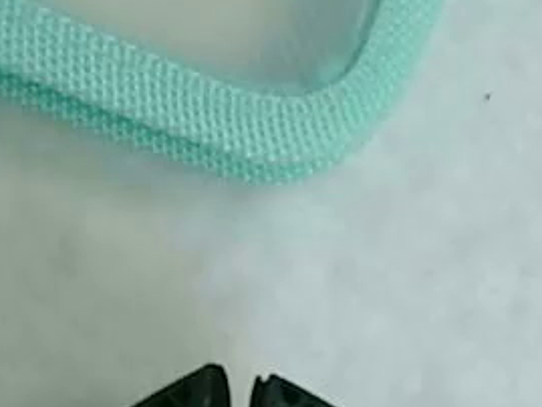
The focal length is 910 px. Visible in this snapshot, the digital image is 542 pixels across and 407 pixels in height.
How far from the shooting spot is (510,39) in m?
0.190

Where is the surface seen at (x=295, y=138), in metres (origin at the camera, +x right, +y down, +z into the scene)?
(0.004, -0.012, 0.166)

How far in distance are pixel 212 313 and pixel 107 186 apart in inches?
1.20

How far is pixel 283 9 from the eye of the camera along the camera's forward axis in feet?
0.572

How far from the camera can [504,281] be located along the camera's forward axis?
0.184 meters

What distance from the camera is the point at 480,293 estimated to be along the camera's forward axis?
182 millimetres

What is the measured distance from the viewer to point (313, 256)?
0.176 m

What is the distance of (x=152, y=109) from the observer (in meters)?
0.162

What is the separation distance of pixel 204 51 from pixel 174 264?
0.040 m

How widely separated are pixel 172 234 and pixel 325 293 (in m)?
0.032

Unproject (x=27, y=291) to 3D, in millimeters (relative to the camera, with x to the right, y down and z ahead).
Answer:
(-44, 16, 164)

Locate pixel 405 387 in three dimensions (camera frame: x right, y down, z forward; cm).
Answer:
(2.7, 3.6, 17.6)

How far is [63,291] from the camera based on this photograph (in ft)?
0.542

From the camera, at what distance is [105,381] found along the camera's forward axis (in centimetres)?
16.4

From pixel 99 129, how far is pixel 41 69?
0.046ft

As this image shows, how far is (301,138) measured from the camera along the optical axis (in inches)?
6.54

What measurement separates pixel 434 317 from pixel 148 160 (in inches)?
2.51

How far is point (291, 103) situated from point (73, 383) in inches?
2.52
